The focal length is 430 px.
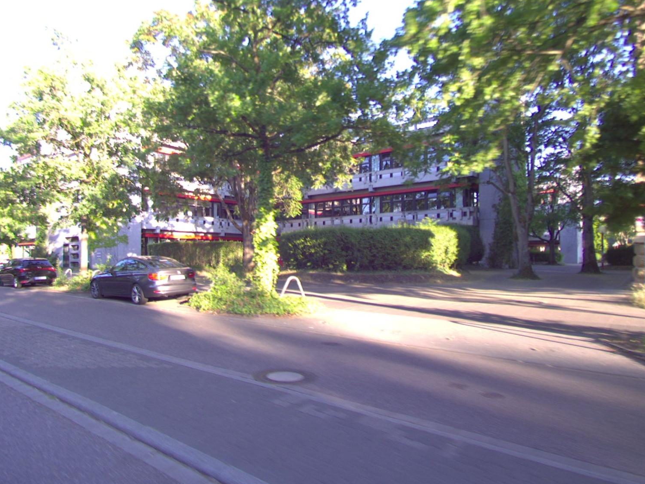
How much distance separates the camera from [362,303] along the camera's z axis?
43.6 feet

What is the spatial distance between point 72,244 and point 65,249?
665cm

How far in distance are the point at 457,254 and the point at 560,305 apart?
29.3 ft

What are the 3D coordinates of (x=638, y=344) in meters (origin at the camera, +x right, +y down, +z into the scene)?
(4.96, 1.58, 7.27)

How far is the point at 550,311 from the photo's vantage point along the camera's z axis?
1160cm

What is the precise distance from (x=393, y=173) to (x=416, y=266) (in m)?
24.3

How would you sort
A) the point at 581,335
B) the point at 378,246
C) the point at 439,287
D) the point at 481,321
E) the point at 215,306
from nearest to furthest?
the point at 581,335 → the point at 481,321 → the point at 215,306 → the point at 439,287 → the point at 378,246

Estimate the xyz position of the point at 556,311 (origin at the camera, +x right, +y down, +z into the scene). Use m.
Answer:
(5.82, 1.70, 11.36)

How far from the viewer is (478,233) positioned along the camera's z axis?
33958 millimetres

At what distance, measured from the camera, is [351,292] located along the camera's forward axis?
1704cm

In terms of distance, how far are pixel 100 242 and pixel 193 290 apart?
90.3 ft

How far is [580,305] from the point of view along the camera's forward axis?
12.8 m

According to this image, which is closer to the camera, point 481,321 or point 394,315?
point 481,321

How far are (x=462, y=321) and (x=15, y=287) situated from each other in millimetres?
19851

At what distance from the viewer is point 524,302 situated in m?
13.5

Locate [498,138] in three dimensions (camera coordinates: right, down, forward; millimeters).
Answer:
(3141, -1804, 8067)

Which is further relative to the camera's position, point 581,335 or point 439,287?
point 439,287

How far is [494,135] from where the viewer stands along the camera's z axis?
7205 mm

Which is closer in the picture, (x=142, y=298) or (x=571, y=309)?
(x=571, y=309)

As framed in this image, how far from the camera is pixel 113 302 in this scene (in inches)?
553

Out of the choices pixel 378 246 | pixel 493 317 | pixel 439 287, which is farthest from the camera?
pixel 378 246

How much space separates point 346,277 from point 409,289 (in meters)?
3.17

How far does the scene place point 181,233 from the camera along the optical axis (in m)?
44.1
